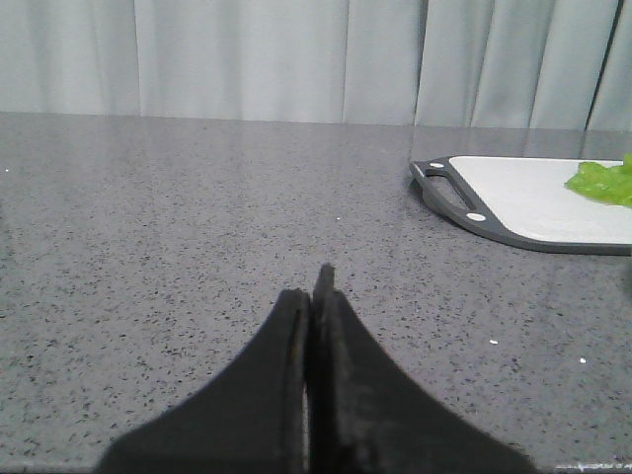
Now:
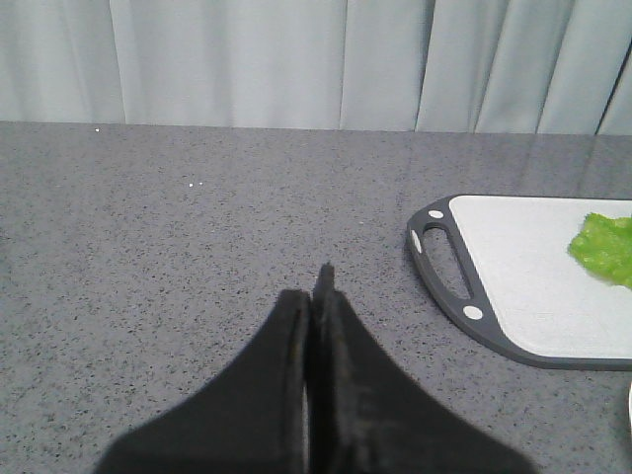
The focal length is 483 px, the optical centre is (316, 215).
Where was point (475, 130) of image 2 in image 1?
[471, 125]
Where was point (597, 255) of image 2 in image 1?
[594, 186]
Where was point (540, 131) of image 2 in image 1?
[532, 127]
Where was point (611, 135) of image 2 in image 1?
[600, 131]
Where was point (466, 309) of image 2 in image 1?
[469, 215]
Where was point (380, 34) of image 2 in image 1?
[379, 31]
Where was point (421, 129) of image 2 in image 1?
[419, 124]
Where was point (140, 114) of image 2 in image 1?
[155, 107]
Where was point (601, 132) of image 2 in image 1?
[590, 129]
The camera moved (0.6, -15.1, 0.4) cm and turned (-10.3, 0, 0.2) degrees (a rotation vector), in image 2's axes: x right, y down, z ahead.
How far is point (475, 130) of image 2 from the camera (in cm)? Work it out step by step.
Same point in image 1: (471, 125)
Lens distortion: small
Without the rotation = (471, 125) rotated by (10.3, 0, -0.2) degrees = (479, 30)
Disparity in y = 30 - 130 = -100 px
Pixels from centre = 30 - 215 = -185 px
Depth = (focal length × move down - pixels from centre × move ahead) / disparity = (483 × (-15.1) - (-185) × 0.4) / (-100) = (-7293.3 - (-74)) / (-100) = -7219.3 / (-100) = 72.2 cm
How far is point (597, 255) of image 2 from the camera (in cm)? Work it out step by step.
Same point in image 1: (594, 186)
Lens distortion: small
Without the rotation = (594, 186) rotated by (10.3, 0, -0.2) degrees = (601, 96)
Disparity in y = 96 - 255 = -159 px
Pixels from centre = 96 - 215 = -119 px
Depth = (focal length × move down - pixels from centre × move ahead) / disparity = (483 × (-15.1) - (-119) × 0.4) / (-159) = (-7293.3 - (-47.6)) / (-159) = -7245.7 / (-159) = 45.6 cm
